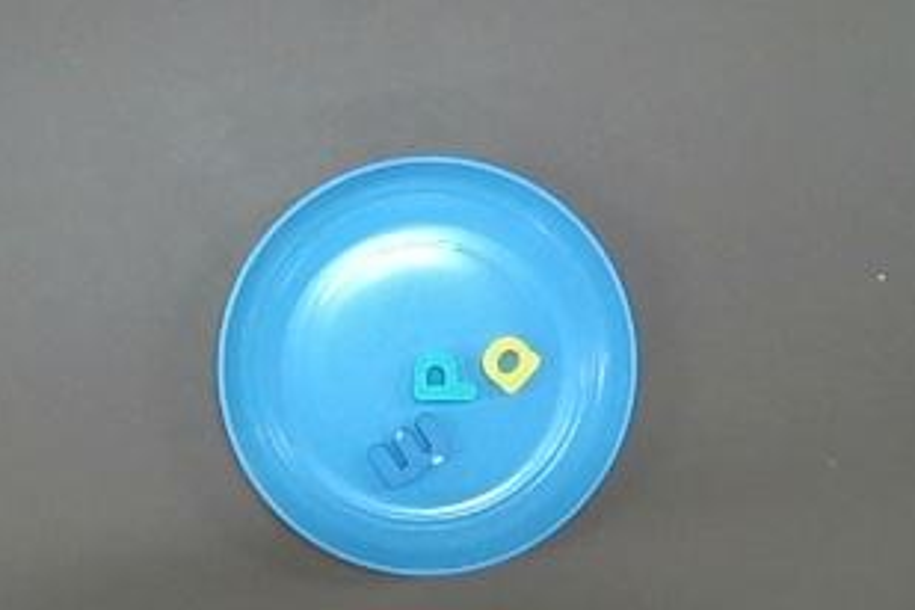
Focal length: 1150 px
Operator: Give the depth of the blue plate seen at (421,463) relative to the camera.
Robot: 22 in
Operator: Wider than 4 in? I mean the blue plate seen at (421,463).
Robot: yes
